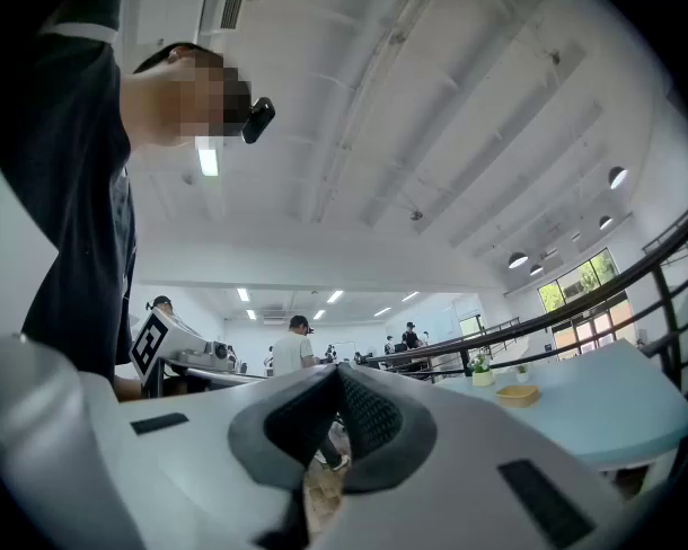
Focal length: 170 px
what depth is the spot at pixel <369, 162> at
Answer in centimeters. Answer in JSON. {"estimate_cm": 237.7}
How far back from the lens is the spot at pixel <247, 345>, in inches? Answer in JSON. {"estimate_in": 208.5}
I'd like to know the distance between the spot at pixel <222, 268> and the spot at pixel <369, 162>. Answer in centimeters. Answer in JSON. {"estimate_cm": 269.8}
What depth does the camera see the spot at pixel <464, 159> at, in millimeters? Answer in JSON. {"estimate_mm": 2388}
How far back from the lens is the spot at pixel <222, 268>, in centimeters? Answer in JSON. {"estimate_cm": 213.1}
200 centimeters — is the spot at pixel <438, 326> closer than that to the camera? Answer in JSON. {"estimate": false}
